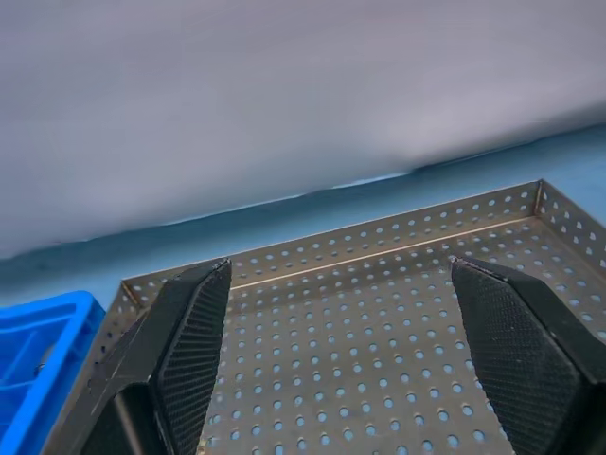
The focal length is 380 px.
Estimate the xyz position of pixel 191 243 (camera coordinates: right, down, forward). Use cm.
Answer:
(-13.2, 1.9, 46.6)

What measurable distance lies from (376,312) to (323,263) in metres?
0.079

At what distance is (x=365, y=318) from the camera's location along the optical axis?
32.5 cm

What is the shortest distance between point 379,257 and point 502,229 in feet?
0.399

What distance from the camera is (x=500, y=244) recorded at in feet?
1.146

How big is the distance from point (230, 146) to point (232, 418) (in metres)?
0.274

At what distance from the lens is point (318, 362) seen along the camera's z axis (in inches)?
11.83

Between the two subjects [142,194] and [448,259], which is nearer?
[448,259]

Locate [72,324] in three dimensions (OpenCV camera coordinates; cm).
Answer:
(-19.5, 8.4, 32.1)

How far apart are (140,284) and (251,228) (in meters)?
0.150

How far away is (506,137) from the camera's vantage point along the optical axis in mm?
452

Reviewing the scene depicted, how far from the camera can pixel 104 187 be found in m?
0.434

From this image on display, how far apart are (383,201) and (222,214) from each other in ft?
0.693

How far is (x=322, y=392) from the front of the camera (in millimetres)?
280

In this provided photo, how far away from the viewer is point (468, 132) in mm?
442

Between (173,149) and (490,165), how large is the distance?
372mm

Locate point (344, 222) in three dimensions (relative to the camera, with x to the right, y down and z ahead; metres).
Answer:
(0.053, -0.006, 0.430)

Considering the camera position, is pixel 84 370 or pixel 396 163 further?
pixel 396 163

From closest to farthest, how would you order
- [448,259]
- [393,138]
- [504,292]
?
[504,292], [448,259], [393,138]

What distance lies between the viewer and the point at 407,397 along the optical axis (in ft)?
0.864

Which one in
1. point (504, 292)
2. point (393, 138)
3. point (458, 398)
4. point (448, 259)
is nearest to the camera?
point (504, 292)

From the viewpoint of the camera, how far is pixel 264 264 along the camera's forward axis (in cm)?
37.7
